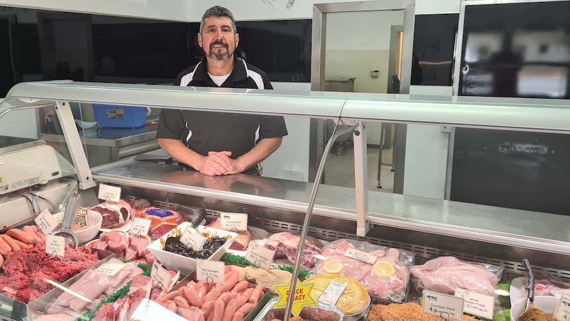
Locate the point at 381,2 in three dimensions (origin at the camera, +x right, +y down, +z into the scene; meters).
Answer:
(1.06, -1.73, 4.89)

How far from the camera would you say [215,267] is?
206cm

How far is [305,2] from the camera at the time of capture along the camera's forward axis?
5.30 metres

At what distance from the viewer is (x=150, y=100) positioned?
2188mm

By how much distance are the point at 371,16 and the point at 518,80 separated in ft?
5.54

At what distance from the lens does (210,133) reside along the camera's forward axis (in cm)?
326

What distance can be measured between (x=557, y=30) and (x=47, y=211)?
4698 millimetres

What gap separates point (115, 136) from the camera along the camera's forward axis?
3.22 meters

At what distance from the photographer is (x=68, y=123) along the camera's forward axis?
2.76m

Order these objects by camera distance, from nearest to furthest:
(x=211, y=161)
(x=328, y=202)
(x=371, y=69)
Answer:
(x=328, y=202) → (x=211, y=161) → (x=371, y=69)

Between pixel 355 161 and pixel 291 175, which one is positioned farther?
pixel 291 175

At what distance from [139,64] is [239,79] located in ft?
6.56

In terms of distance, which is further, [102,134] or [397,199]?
[102,134]

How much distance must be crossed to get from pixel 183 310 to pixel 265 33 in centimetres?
441

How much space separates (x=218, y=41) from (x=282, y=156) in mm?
1492

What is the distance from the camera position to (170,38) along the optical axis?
5879 mm

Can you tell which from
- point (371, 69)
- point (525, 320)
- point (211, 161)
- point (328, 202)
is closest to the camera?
point (525, 320)

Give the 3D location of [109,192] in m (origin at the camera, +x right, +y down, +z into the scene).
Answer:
(-1.11, 0.20, 2.82)

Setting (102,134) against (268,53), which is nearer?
(102,134)

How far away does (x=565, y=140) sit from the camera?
184 inches

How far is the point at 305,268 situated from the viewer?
2.27 m

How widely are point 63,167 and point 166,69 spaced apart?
3.27 meters

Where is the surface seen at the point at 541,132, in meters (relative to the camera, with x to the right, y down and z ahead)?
(0.91, -0.10, 1.58)
